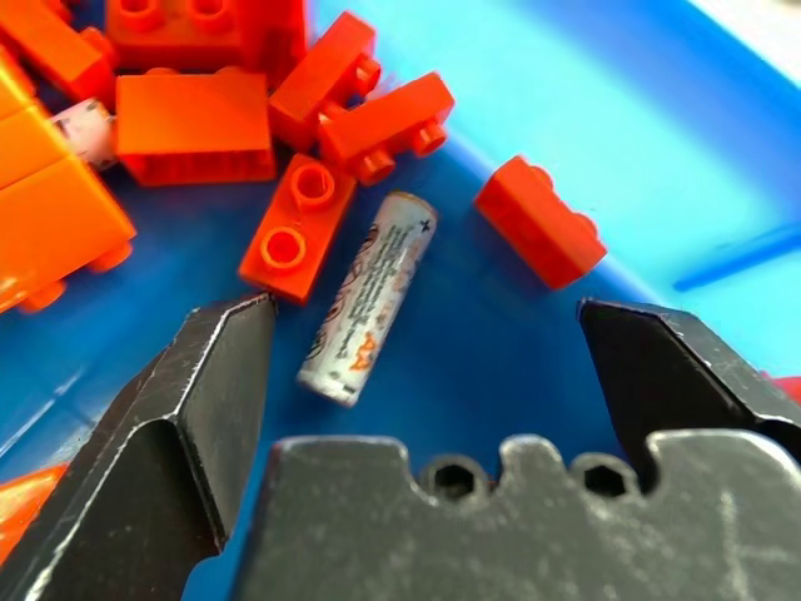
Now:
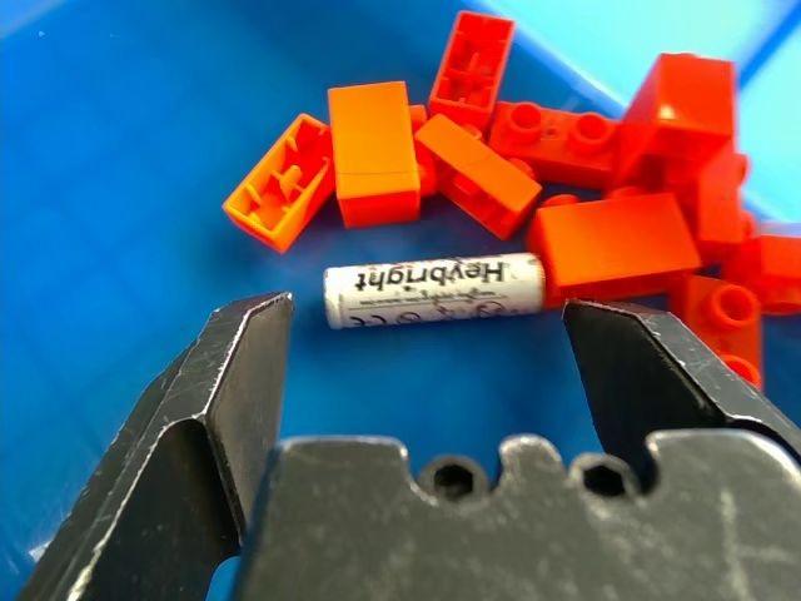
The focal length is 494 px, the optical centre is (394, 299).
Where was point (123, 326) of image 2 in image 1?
out of view
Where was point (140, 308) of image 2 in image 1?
out of view
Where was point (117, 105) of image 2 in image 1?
out of view
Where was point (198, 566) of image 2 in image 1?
on the gripper
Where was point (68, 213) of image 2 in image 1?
out of view
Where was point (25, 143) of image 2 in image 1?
out of view
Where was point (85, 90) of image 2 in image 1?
out of view
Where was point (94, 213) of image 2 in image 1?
out of view
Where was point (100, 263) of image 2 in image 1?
out of view
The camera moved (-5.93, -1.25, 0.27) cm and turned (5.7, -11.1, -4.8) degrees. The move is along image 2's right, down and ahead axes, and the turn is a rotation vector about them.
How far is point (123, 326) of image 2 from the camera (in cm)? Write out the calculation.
Same point in image 1: out of view, so can't triangulate
Estimated depth: about 12.1 cm
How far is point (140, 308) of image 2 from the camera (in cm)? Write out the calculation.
Same point in image 1: out of view, so can't triangulate
Estimated depth: about 12.2 cm
